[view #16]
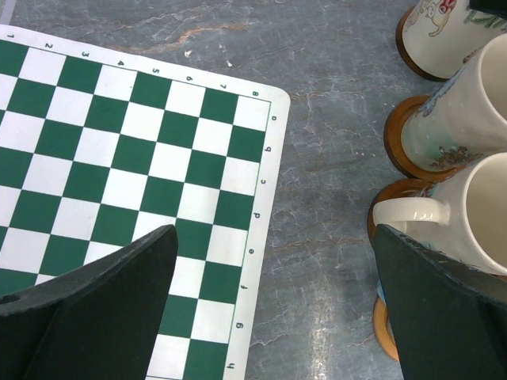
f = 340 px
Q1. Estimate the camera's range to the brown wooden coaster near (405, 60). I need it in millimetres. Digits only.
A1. 415

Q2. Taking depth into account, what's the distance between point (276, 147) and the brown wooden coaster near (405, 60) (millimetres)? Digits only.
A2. 205

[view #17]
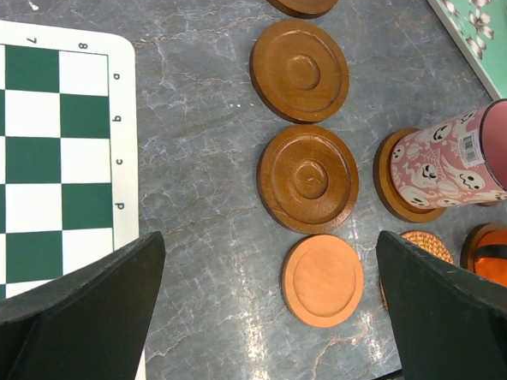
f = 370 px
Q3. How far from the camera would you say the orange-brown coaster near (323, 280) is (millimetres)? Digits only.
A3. 359

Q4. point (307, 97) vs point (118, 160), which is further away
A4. point (307, 97)

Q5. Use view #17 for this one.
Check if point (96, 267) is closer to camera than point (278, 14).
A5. yes

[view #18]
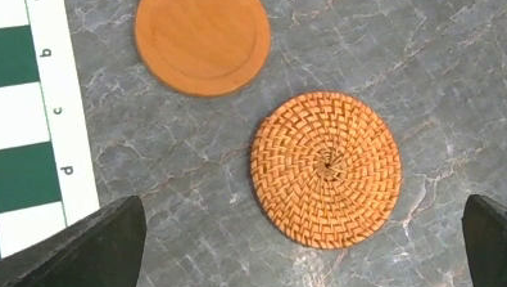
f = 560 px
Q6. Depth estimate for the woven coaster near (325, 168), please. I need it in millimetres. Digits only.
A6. 375

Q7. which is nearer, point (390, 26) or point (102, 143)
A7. point (102, 143)

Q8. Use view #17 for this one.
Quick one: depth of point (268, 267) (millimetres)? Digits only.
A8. 349

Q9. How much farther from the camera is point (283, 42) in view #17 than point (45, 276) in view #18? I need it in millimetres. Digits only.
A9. 279

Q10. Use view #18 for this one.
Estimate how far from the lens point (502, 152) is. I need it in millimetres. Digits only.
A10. 411

